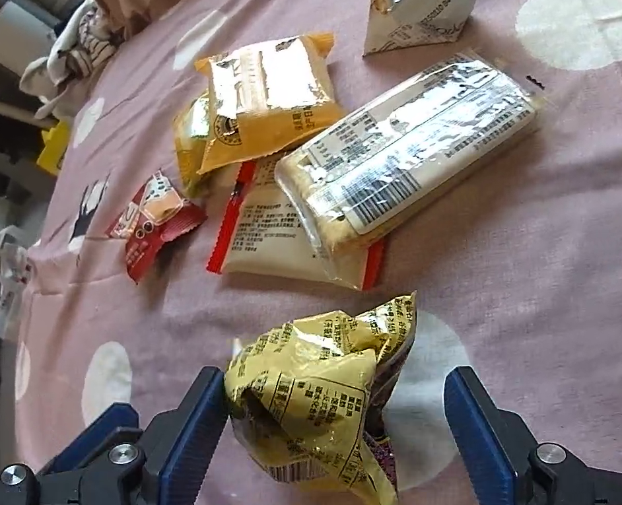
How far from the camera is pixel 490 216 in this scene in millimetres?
143

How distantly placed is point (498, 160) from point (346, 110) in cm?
9.0

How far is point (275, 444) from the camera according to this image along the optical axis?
108 millimetres

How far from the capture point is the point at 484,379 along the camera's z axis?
123 mm

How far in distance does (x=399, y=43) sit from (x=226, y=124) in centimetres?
10.2

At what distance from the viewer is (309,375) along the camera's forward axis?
0.104m

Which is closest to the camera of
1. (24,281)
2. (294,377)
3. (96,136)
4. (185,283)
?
(294,377)

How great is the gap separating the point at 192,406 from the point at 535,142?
0.502 feet

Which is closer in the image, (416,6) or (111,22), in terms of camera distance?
(416,6)

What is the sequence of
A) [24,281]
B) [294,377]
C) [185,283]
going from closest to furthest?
[294,377] → [185,283] → [24,281]

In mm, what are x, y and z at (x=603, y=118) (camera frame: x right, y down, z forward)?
(116, -56, 126)

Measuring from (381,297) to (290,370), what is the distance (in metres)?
0.063

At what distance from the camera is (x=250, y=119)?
186mm

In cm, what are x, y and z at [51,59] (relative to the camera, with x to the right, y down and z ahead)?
(-41.9, -31.0, 50.1)

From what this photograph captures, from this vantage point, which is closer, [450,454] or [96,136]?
[450,454]

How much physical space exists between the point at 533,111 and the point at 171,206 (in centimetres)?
20.8

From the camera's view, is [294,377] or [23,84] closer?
[294,377]

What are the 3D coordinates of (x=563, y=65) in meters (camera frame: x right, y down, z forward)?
(0.111, -0.086, 0.143)

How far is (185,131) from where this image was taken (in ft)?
0.767

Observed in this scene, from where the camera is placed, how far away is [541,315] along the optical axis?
0.120 metres

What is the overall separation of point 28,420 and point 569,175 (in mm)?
450

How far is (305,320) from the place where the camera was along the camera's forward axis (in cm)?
12.1

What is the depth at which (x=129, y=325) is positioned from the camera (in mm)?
252
